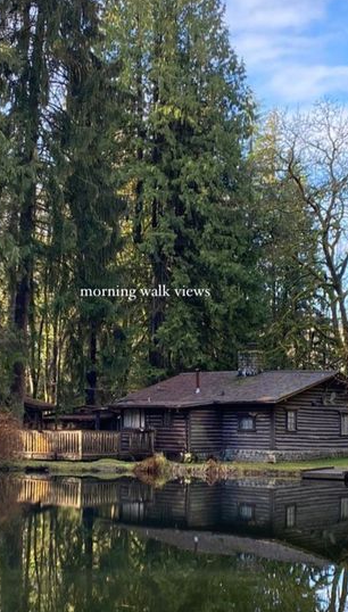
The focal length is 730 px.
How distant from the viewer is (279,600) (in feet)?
28.5

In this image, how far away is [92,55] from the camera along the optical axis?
3081 centimetres

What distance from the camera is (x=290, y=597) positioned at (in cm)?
881

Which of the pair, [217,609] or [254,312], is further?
[254,312]

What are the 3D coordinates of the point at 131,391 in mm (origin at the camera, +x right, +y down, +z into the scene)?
(-2053, 4135, 35169)

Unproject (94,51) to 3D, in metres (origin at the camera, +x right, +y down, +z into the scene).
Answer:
(-3.59, -11.49, 33.71)

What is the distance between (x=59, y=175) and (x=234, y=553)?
20.2 meters

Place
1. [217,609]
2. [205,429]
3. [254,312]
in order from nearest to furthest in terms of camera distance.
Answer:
[217,609]
[205,429]
[254,312]

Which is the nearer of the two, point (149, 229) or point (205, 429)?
point (205, 429)

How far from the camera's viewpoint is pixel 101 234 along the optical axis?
31254mm

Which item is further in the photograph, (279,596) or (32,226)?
(32,226)

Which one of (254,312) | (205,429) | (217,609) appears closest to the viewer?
(217,609)

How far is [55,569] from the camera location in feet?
32.4

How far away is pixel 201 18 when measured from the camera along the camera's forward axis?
35769 mm

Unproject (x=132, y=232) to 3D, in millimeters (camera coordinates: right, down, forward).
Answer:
(-2016, -3540, 35705)

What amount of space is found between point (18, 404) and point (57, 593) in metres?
19.4

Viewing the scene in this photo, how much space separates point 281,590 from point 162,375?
24474 mm

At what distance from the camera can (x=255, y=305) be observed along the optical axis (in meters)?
34.3

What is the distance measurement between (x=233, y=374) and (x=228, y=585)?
21.7 m

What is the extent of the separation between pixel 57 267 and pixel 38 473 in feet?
32.2

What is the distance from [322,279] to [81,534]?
82.3ft

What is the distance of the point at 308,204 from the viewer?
3565 cm

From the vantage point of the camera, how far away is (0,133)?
25.7 m
